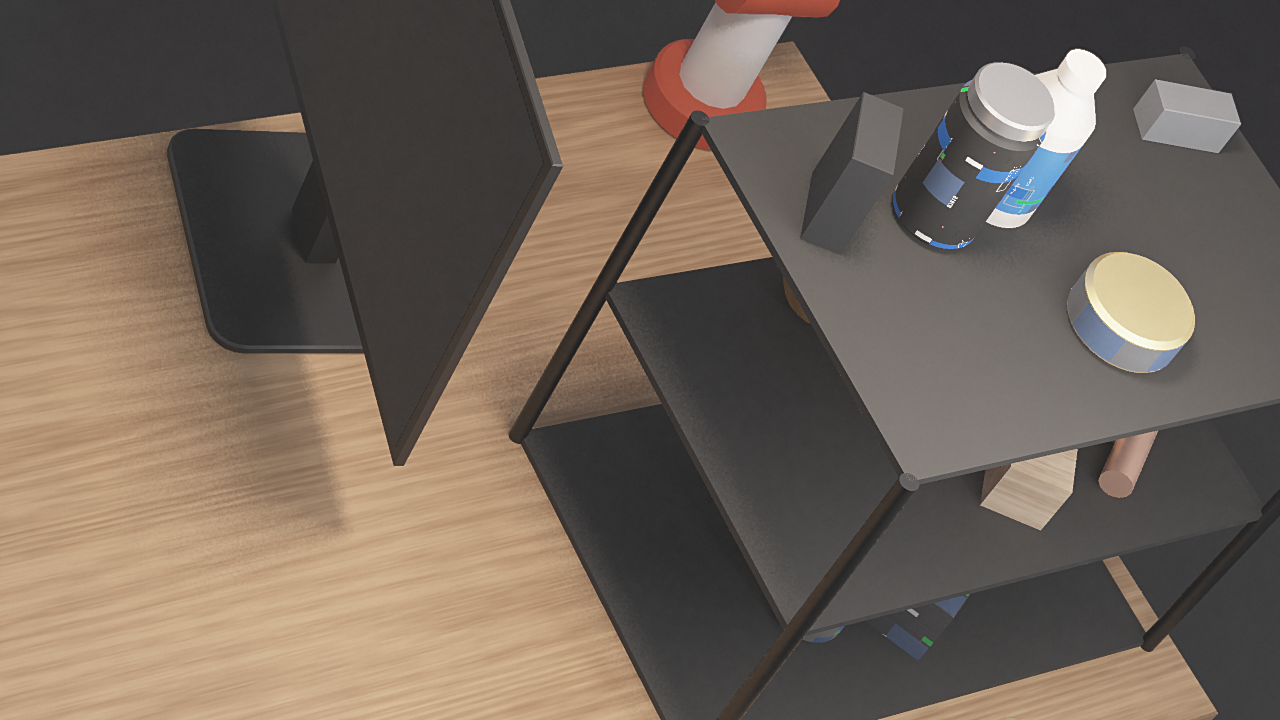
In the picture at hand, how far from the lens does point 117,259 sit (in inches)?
88.18

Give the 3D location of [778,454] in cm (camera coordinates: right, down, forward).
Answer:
(10.0, 6.8, 210.0)

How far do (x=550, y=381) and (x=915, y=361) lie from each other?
377mm

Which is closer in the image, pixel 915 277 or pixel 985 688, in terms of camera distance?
pixel 915 277

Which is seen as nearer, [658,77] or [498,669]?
[498,669]

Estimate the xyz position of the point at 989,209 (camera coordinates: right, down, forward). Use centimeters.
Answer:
(23.8, -10.3, 198.1)

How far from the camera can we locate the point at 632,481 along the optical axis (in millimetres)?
2286

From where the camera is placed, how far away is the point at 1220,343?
6.751ft

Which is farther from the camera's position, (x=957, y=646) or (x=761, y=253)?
(x=761, y=253)

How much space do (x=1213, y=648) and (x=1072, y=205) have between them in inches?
54.91

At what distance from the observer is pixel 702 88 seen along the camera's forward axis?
2.53 meters

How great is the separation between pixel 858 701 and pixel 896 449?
41.1 centimetres

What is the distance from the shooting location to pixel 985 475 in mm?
2160

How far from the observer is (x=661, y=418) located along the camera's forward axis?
2.34 meters

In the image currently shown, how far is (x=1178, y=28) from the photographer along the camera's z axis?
405.3 centimetres

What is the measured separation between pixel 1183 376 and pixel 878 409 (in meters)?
0.26

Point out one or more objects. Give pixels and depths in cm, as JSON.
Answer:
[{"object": "can", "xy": [1131, 312], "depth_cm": 198.9}]

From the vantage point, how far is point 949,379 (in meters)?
1.94
